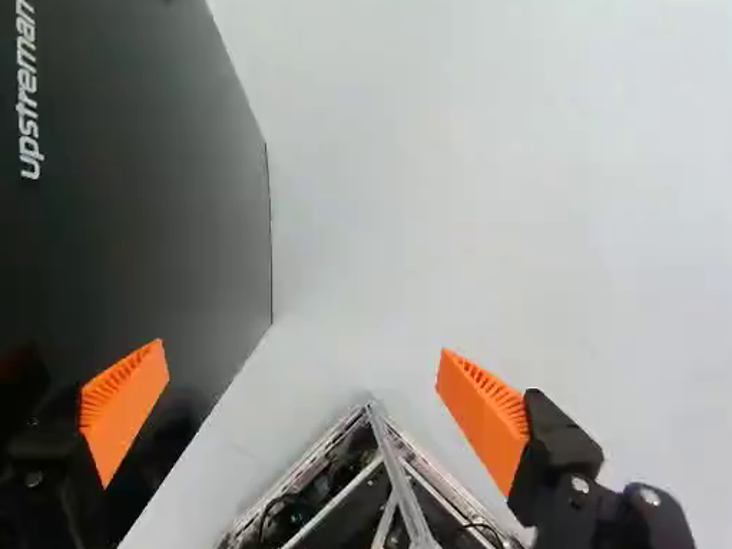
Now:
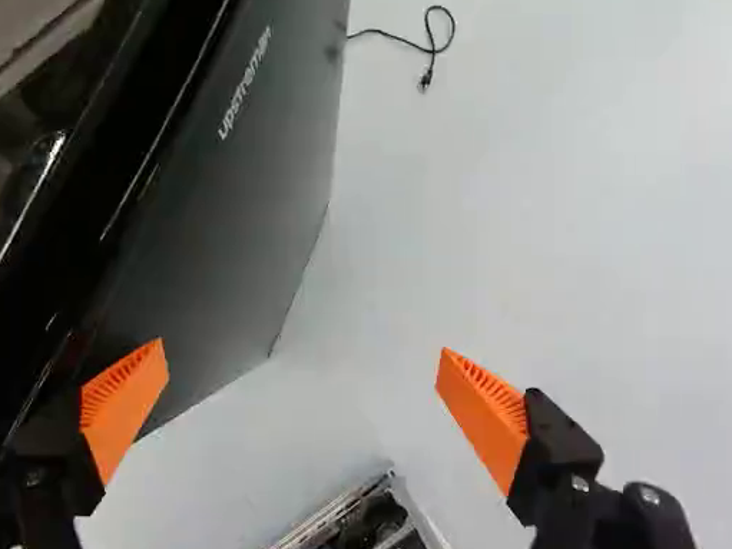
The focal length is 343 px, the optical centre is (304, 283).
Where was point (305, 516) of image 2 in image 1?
[300, 454]
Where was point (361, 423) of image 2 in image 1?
[337, 363]
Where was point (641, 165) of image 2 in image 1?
[605, 34]
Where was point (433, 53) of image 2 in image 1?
out of view
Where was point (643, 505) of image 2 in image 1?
on the gripper
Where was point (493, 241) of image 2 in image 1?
[448, 154]
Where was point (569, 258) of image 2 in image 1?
[531, 158]
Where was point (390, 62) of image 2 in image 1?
out of view
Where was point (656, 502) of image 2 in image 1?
on the gripper
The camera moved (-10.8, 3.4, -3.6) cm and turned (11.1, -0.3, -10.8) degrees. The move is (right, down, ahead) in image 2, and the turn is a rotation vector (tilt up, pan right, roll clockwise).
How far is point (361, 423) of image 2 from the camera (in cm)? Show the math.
In image 1: (337, 363)
Lens distortion: small
With the camera's turn undone = (337, 363) rotated by (-11.1, 0.3, 10.8) degrees = (318, 442)
Disparity in x = 318 - 361 = -43 px
Pixels from centre = 318 - 304 = 14 px
Depth = (focal length * move right - pixels from centre * move ahead) / disparity = (343 * (-10.8) - 14 * (-3.6)) / (-43) = (-3704.4 - (-50.4)) / (-43) = -3654 / (-43) = 85.0 cm
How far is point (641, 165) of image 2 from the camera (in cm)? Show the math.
In image 1: (605, 34)
Lens distortion: too large to triangulate
Depth ~ 95.4 cm
